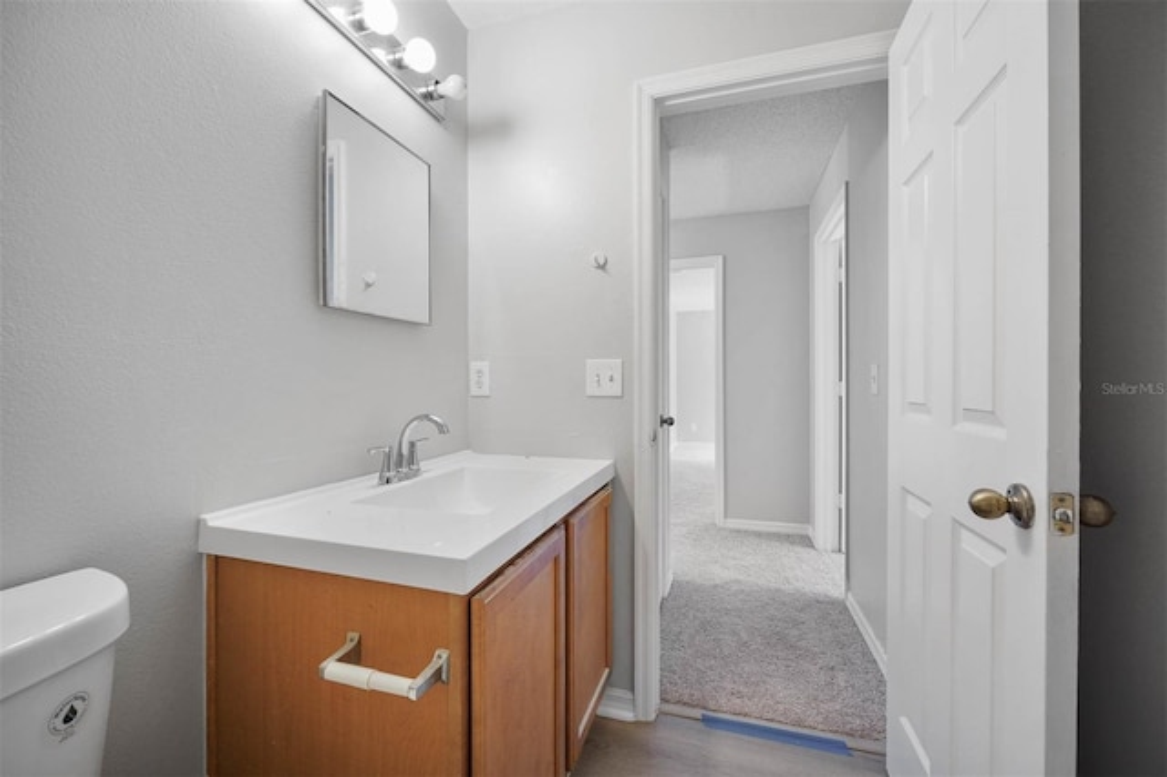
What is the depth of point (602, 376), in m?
1.57
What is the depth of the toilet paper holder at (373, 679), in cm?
68.8
